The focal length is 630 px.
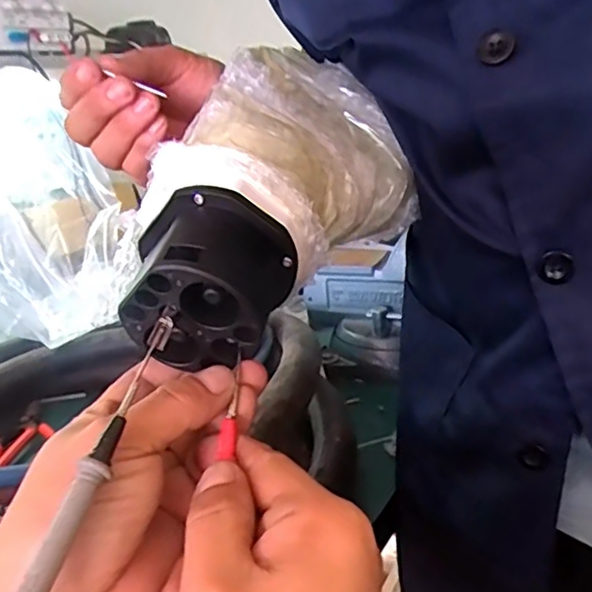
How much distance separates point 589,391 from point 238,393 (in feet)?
0.594

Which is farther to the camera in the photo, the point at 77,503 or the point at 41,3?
the point at 41,3

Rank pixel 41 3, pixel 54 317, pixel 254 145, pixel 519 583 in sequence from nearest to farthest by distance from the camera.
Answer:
pixel 254 145, pixel 519 583, pixel 54 317, pixel 41 3

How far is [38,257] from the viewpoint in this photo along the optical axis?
2.207ft

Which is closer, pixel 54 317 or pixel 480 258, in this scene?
pixel 480 258

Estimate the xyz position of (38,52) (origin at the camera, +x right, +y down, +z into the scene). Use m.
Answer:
(-0.443, -0.418, 1.076)

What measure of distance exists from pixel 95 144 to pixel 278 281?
170 millimetres

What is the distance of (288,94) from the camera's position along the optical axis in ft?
1.351

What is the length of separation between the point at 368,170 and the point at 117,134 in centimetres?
15.3

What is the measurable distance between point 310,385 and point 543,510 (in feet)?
0.774

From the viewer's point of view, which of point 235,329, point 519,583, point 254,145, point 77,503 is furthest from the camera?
point 519,583

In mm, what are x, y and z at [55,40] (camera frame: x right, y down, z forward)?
(-428, -455, 1113)

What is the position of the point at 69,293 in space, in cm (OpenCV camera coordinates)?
(-27.5, -0.4, 76.1)

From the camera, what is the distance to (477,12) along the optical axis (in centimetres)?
28.6

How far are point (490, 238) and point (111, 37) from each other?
1.225m

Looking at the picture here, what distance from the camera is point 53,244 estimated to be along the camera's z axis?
765 mm

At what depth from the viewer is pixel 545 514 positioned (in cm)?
37.6

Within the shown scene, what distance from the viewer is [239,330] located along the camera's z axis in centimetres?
26.6

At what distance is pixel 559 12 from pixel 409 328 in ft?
0.937

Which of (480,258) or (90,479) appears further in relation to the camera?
(480,258)

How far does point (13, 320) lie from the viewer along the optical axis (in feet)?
2.415

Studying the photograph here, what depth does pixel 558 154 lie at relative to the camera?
279mm

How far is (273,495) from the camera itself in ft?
0.721
